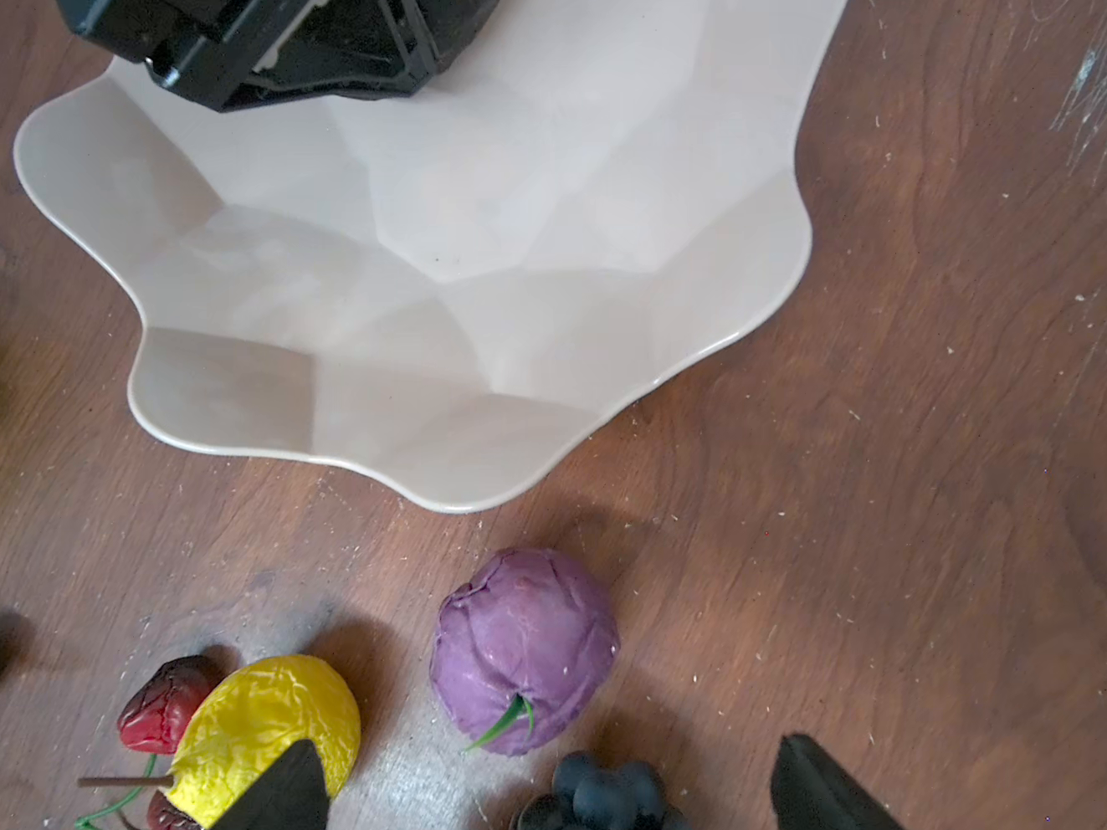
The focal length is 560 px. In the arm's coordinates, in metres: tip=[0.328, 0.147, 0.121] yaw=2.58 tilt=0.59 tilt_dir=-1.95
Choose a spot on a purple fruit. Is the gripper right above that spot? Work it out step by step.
Purple fruit: pixel (528, 639)
Where the gripper would land: (572, 666)
Gap right in the picture ~ -0.013 m
Gap up in the picture ~ 0.007 m
Picture right, in the arm's axes = (cos(yaw), sin(yaw)) = (cos(2.58), sin(2.58)) = (-0.846, 0.533)
Picture up, in the arm's axes = (-sin(yaw), cos(yaw)) = (-0.533, -0.846)
Move = gap right * picture right + gap up * picture up = -0.013 * (-0.846, 0.533) + 0.007 * (-0.533, -0.846) = (0.007, -0.013) m
New position = tip + move = (0.328, 0.147) + (0.007, -0.013) = (0.335, 0.134) m
Distance to move = sqrt(0.007**2 + (-0.013)**2) = 0.015 m
Lined up (within 0.02 m)? 0.015 < 0.02, so yes
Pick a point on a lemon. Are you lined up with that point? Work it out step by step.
Lemon: pixel (283, 699)
Where the gripper would land: (572, 666)
Gap right in the picture ~ -0.096 m
Gap up in the picture ~ -0.015 m
Picture right, in the arm's axes = (cos(yaw), sin(yaw)) = (cos(2.58), sin(2.58)) = (-0.846, 0.533)
Picture up, in the arm's axes = (-sin(yaw), cos(yaw)) = (-0.533, -0.846)
Move = gap right * picture right + gap up * picture up = -0.096 * (-0.846, 0.533) + (-0.015) * (-0.533, -0.846) = (0.089, -0.038) m
New position = tip + move = (0.328, 0.147) + (0.089, -0.038) = (0.417, 0.109) m
Distance to move = sqrt(0.089**2 + (-0.038)**2) = 0.097 m
Lined up (within 0.02 m)? 0.097 >= 0.02, so no
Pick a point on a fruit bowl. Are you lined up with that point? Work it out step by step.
Fruit bowl: pixel (417, 280)
Where the gripper would land: (572, 666)
Gap right in the picture ~ -0.065 m
Gap up in the picture ~ 0.128 m
Picture right, in the arm's axes = (cos(yaw), sin(yaw)) = (cos(2.58), sin(2.58)) = (-0.846, 0.533)
Picture up, in the arm's axes = (-sin(yaw), cos(yaw)) = (-0.533, -0.846)
Move = gap right * picture right + gap up * picture up = -0.065 * (-0.846, 0.533) + 0.128 * (-0.533, -0.846) = (-0.013, -0.143) m
New position = tip + move = (0.328, 0.147) + (-0.013, -0.143) = (0.315, 0.004) m
Distance to move = sqrt((-0.013)**2 + (-0.143)**2) = 0.144 m
Lined up (within 0.02 m)? 0.144 >= 0.02, so no
